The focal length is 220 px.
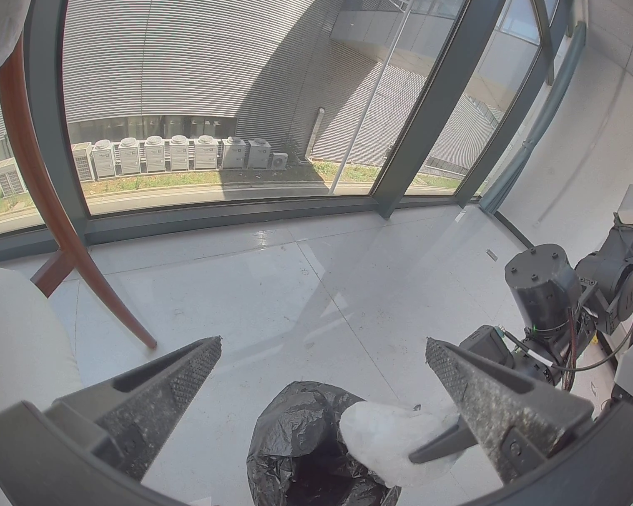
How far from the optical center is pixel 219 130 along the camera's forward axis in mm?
519

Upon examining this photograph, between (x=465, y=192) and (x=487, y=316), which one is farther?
(x=465, y=192)

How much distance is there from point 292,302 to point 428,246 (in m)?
0.91

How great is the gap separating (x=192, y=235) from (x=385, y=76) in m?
0.89

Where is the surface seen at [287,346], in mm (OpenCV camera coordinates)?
(-78, 252, 555)

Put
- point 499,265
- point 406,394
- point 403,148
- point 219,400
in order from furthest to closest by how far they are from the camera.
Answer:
point 499,265, point 403,148, point 406,394, point 219,400

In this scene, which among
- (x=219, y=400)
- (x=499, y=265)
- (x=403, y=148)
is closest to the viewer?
(x=219, y=400)

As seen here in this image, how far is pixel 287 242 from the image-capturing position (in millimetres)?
781

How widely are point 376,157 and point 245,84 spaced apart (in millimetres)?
712

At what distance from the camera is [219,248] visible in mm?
650

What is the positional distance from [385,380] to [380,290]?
332 mm

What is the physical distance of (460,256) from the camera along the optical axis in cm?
125.6

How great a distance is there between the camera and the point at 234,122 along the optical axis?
20.56 inches

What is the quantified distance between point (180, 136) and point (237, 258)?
392 mm

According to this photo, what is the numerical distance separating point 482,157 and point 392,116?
1.51 metres

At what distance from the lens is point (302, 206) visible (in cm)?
86.2

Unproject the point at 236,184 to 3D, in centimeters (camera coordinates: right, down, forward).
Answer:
(-27.5, -23.2, 69.4)

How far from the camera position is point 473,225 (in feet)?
5.70

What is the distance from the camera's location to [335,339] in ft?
2.04

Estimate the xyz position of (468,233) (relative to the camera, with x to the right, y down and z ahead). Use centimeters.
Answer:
(125.6, -14.5, 155.7)

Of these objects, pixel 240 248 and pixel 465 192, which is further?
pixel 465 192

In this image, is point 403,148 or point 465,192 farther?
point 465,192

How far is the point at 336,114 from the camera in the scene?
2.209ft
